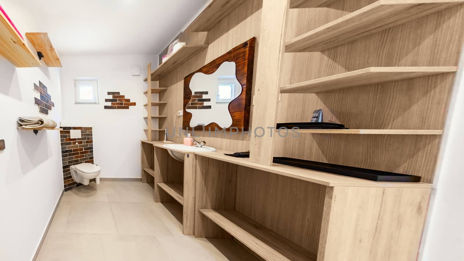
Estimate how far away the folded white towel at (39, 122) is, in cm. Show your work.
Opposite edges: (17, 123), (56, 122)
Physical size ~ 30.3 cm
Size in the image = sqrt((56 - 17)**2 + (123 - 122)**2) = 39 px
Focal length ~ 160 px
Distance from the camera = focal length * physical size / size in the image = 160 * 30.3 / 39 = 124.3 cm
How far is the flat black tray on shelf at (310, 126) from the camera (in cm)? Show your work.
Opposite edges: (275, 125), (344, 125)
Physical size ~ 36.0 cm
Size in the image = 344 - 275 = 69 px
Distance from the camera = focal length * physical size / size in the image = 160 * 36.0 / 69 = 83.5 cm
